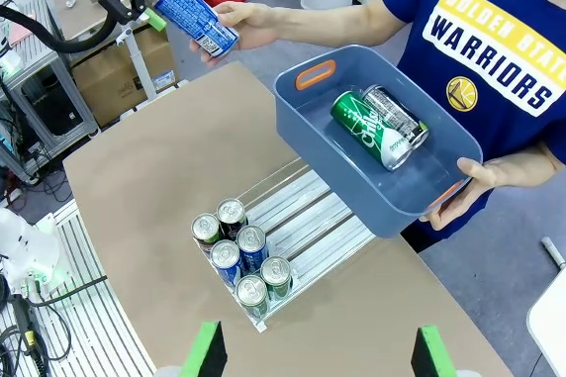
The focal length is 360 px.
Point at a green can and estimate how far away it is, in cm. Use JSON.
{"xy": [391, 149], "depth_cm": 48.3}
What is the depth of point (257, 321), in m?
0.683
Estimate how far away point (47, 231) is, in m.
0.846
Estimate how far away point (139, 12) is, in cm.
35.2
